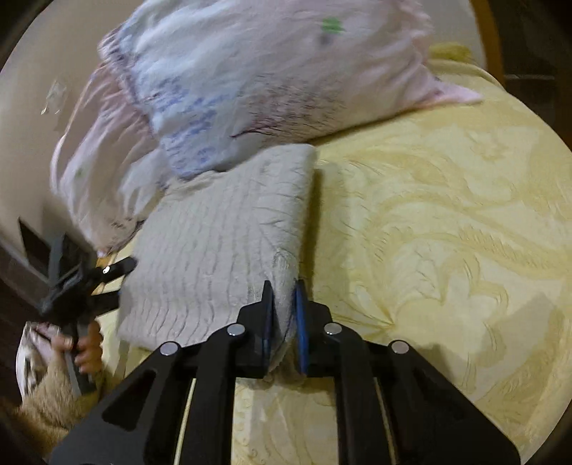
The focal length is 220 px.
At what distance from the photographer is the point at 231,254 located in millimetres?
146

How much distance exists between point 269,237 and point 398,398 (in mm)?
112

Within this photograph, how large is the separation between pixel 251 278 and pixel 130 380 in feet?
0.292

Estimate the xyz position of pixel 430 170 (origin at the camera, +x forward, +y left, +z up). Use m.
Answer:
(0.156, -0.127, 0.055)

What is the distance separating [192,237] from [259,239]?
0.079m

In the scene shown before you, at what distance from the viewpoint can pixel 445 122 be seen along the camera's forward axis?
17.3 cm

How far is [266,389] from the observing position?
0.416 ft

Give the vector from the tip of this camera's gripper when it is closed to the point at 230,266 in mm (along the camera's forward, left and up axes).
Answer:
(11, 37, 15)

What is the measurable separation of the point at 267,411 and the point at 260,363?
0.095m

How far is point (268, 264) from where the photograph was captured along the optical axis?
0.407 feet

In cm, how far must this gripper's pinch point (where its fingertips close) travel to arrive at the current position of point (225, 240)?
6.2

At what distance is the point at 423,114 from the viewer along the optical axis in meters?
0.195

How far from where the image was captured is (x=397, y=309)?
0.387ft

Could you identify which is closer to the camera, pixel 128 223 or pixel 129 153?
pixel 129 153

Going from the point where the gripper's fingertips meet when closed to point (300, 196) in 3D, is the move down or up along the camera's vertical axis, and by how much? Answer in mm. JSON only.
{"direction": "up", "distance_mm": 62}

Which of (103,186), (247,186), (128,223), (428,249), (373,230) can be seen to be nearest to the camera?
(428,249)

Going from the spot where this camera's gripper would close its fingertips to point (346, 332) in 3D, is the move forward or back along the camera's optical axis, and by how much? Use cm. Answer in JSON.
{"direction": "back", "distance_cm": 5.7}

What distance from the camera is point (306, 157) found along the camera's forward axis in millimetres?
181

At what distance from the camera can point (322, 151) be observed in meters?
0.242

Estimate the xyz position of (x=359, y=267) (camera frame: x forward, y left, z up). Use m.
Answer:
(0.148, -0.053, -0.024)

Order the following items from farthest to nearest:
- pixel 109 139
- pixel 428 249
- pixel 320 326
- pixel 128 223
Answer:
pixel 128 223, pixel 109 139, pixel 428 249, pixel 320 326

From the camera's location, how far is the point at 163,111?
0.769ft

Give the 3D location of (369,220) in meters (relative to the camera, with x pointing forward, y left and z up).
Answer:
(0.164, -0.066, 0.010)

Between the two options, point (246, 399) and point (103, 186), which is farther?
point (103, 186)

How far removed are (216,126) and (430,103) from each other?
0.271 metres

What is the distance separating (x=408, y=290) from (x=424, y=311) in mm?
18

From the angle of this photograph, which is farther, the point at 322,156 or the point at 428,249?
the point at 322,156
